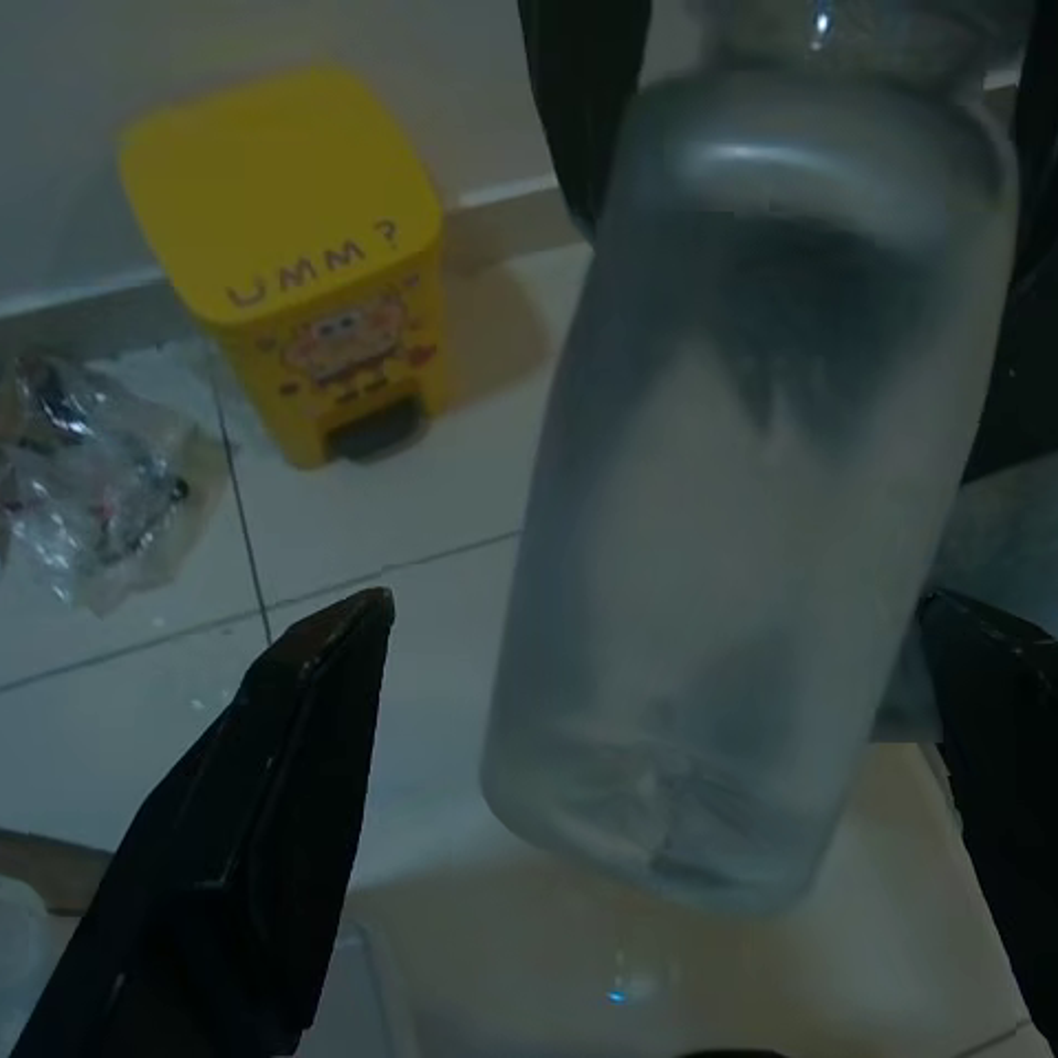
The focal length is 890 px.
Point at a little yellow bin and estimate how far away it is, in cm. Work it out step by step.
Position in the image: (344, 265)
Opposite edges: (199, 319), (430, 190)
Span in the image = √((430 − 199)² + (319 − 190)²) = 265 px
True span ≈ 21.4 cm
Depth = focal length × true span / span in the image = 890 × 21.4 / 265 = 71.9 cm
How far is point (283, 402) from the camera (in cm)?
79.9
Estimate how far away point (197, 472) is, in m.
0.896
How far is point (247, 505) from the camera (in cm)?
88.8
